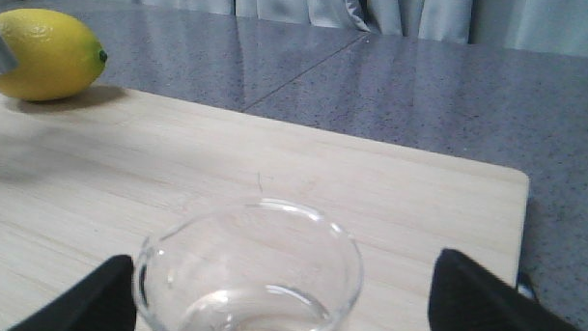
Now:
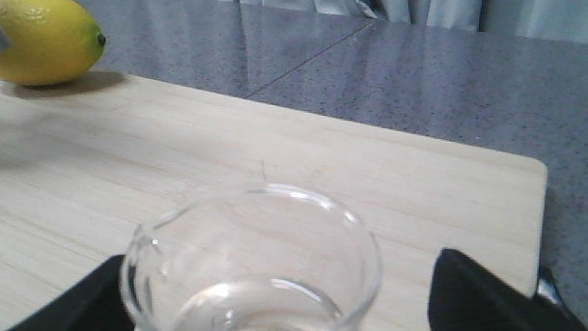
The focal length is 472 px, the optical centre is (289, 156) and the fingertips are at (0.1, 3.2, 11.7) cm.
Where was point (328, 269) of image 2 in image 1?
[318, 276]
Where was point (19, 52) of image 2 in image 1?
[24, 69]
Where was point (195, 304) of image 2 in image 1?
[198, 308]
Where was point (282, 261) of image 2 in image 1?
[276, 268]
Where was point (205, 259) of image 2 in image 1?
[206, 267]
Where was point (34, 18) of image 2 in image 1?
[38, 36]
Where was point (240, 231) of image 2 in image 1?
[238, 241]
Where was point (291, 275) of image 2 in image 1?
[285, 282]
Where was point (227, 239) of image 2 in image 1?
[226, 249]
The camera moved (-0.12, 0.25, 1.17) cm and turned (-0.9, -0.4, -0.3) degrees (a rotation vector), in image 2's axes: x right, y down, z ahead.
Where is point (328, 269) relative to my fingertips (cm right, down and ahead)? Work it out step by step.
Match in image 1: (318, 276)
Lens distortion: small
Corrected for the turn = (318, 276) rotated by (0.9, 0.4, 0.3) degrees = (321, 268)
Disparity in x = 321 - 328 = -7 px, too small to triangulate
Depth ~ 11.3 cm
Right of the camera = (x - centre x) * depth / focal length = (328 - 289) * 11.3 / 472 = 0.9 cm
Down from the camera = (y - centre y) * depth / focal length = (269 - 156) * 11.3 / 472 = 2.7 cm
From the fingertips = (right, down, depth) - fingertips = (0.9, 2.7, 11.3) - (0.1, 3.2, 11.7) = (0.8, -0.5, -0.4) cm
Is that point where the fingertips would close? yes
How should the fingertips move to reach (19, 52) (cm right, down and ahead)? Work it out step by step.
Match in image 1: (24, 69)
Lens distortion: small
Corrected for the turn = (24, 69) rotated by (0.9, 0.4, 0.3) degrees = (28, 60)
Disparity in x = 28 - 19 = 9 px, too small to triangulate
Depth ~ 30.0 cm
Right of the camera ~ -16.9 cm
Down from the camera ~ -6.5 cm
From the fingertips = (right, down, depth) - fingertips = (-16.9, -6.5, 30.0) - (0.1, 3.2, 11.7) = (-17.0, -9.7, 18.3) cm
Is that point where the fingertips would close? no
